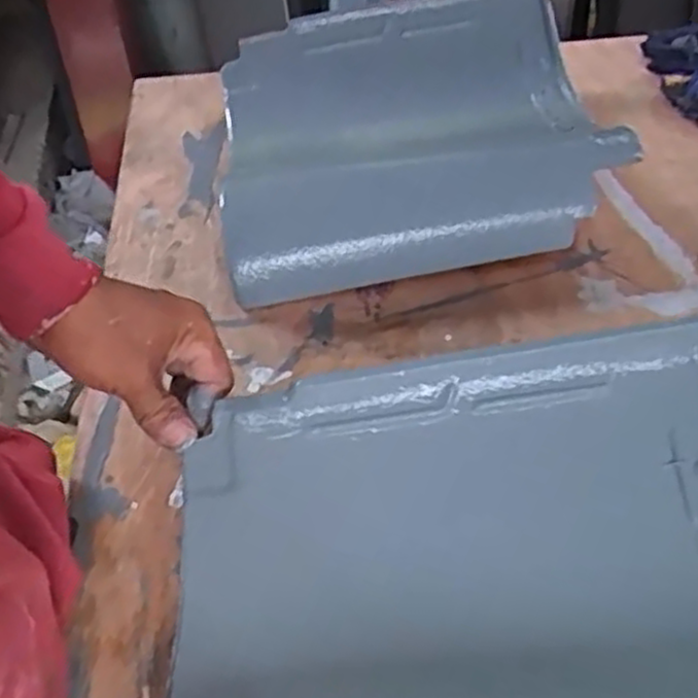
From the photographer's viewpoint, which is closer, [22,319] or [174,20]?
[22,319]

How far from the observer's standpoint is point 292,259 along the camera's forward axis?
59.0 centimetres

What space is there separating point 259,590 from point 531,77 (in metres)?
0.517

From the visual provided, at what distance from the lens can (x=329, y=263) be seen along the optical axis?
58.7 centimetres

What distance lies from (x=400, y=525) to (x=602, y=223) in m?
0.312

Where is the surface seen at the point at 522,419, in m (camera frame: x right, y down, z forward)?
(0.099, 0.040, 0.445)

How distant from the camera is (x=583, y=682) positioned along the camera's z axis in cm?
36.0

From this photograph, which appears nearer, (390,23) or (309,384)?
(309,384)

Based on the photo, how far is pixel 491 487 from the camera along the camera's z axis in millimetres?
436

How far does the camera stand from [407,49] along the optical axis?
0.725 metres

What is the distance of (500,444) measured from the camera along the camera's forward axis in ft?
1.452

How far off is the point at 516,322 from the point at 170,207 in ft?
1.019

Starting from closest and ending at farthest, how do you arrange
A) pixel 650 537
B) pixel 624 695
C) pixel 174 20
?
pixel 624 695, pixel 650 537, pixel 174 20

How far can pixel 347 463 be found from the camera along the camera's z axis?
0.448 metres

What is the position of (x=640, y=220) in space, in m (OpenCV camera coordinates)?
(0.232, -0.102, 0.614)

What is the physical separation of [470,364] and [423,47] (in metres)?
0.394

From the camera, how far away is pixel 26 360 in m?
0.985

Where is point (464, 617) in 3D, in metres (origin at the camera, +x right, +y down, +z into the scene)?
(0.059, 0.136, 0.395)

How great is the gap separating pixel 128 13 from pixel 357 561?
183.3 centimetres

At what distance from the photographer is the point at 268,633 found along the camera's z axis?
1.324 feet

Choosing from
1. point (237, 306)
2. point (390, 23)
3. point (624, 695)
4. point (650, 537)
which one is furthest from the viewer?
point (390, 23)

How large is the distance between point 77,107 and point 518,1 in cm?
153.8
